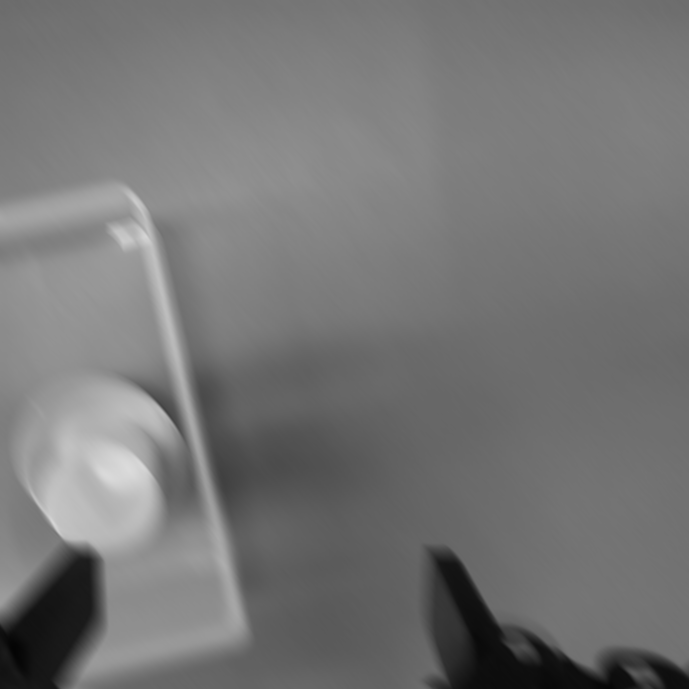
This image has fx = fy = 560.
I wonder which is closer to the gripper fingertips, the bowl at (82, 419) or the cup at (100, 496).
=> cup
